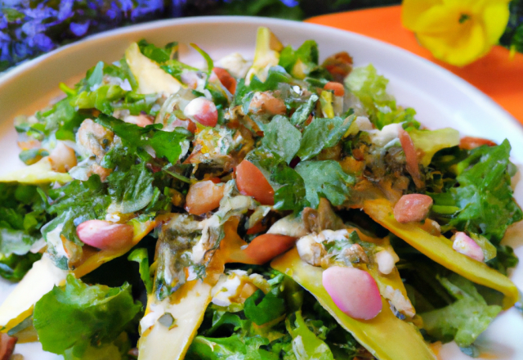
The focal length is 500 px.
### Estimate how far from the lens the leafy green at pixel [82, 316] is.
About 20.0 cm

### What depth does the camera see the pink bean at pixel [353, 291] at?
About 19.5 cm

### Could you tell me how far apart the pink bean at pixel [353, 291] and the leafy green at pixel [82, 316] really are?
About 10.9 cm

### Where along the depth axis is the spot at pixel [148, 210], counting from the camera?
About 21.8 cm

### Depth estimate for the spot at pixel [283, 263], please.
About 21.4 cm

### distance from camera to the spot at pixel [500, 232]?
About 22.9 cm

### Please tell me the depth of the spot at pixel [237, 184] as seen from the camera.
About 22.0 cm

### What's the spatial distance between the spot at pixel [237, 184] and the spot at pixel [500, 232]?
About 12.3 cm

